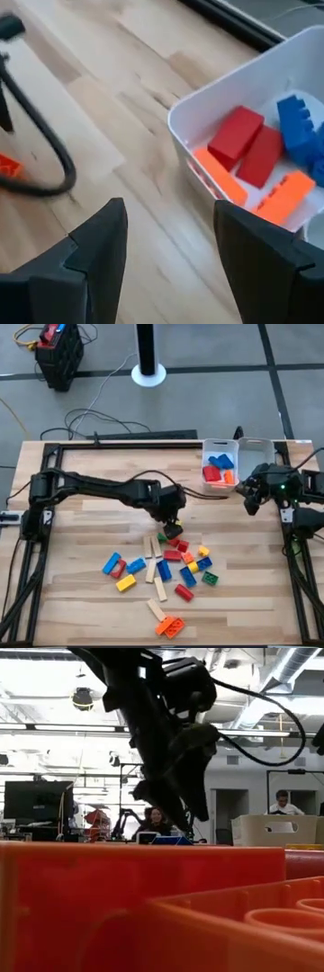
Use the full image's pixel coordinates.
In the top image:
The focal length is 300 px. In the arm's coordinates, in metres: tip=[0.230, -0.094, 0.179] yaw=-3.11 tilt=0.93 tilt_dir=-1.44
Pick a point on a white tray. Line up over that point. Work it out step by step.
White tray: at (214, 94)
Going straight down, the gripper lands at: (185, 293)
Error right in the image ≈ 0.040 m
Error up in the image ≈ 0.161 m
Image right, in the arm's axes = (cos(yaw), sin(yaw)) = (cos(-3.11), sin(-3.11)) = (-1.000, -0.032)
Image up, in the arm's axes = (-sin(yaw), cos(yaw)) = (0.032, -1.000)
Move = error right × image right + error up × image up = 0.040 × (-1.000, -0.032) + 0.161 × (0.032, -1.000) = (-0.035, -0.162) m
Goal = tip + move = (0.230, -0.094) + (-0.035, -0.162) = (0.195, -0.256) m
Length of the move = √((-0.035)² + (-0.162)²) = 0.166 m
Lined up before the move (within 0.02 m)? 0.166 ≥ 0.02, so no
